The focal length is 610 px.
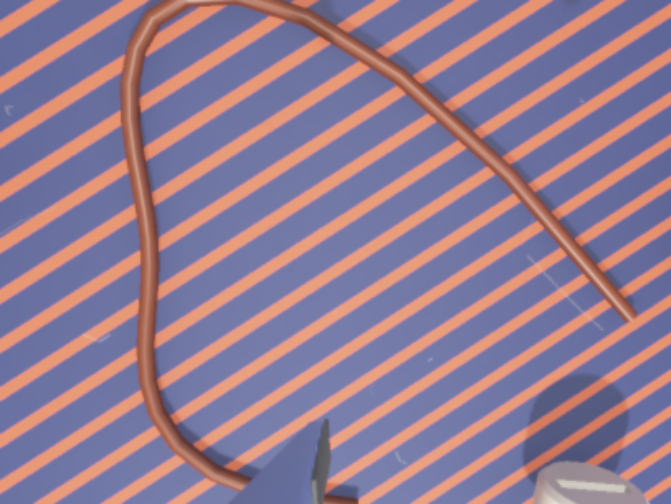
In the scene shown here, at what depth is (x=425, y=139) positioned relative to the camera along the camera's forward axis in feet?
0.65

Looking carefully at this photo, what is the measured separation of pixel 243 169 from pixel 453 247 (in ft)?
0.24

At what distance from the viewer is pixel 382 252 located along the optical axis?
0.669 feet

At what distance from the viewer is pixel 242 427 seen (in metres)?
0.21

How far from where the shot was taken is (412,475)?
0.714 feet

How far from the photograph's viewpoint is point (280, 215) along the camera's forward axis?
7.91 inches

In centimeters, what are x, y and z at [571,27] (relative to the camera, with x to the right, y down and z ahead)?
(7.8, -7.4, 19.3)

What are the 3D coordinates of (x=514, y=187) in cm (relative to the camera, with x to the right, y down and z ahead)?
(6.0, -2.1, 19.6)

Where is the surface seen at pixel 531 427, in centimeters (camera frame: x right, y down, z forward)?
(7.2, 6.4, 21.6)

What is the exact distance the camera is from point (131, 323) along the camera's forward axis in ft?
0.67

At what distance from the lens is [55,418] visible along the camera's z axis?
21.0 centimetres

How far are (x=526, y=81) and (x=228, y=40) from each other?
0.10 metres

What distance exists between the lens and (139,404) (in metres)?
0.21

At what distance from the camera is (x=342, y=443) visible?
0.704 feet
